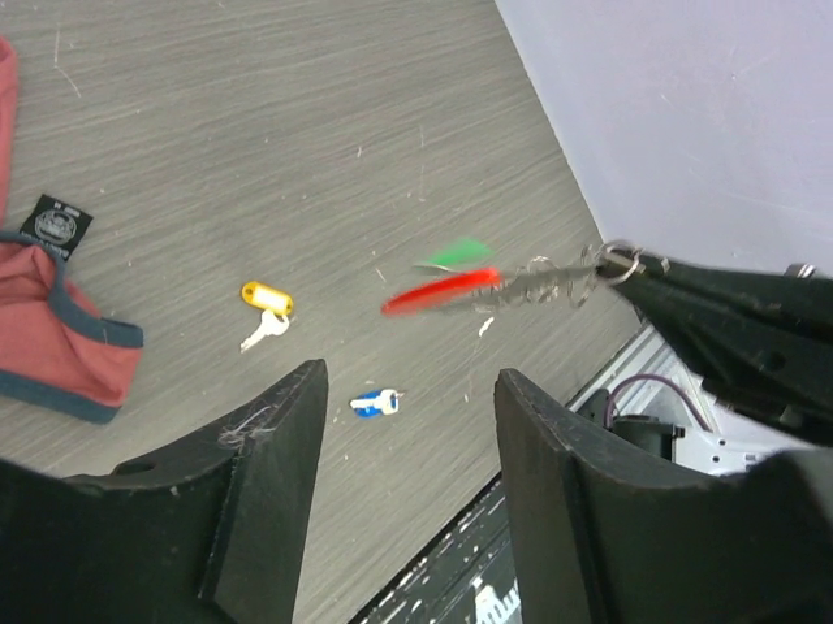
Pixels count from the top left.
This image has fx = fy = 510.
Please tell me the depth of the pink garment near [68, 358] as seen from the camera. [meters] 0.364
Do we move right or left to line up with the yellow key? left
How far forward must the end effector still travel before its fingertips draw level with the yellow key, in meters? 0.224
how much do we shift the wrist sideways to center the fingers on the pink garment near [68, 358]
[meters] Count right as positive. -0.249
